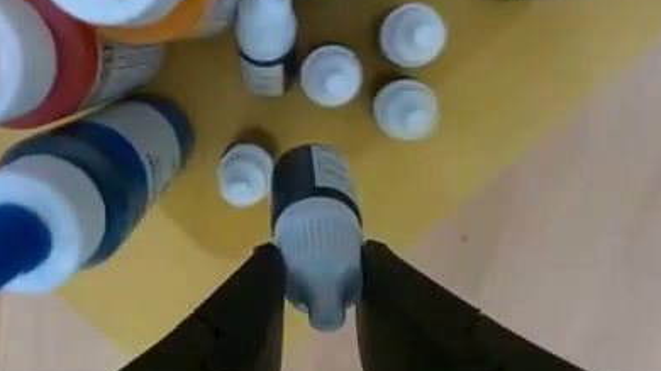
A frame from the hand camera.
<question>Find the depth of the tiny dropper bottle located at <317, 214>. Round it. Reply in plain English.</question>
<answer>About 10 cm.</answer>
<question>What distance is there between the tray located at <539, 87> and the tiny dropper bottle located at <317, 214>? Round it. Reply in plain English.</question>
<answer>Looks like 13 cm.</answer>
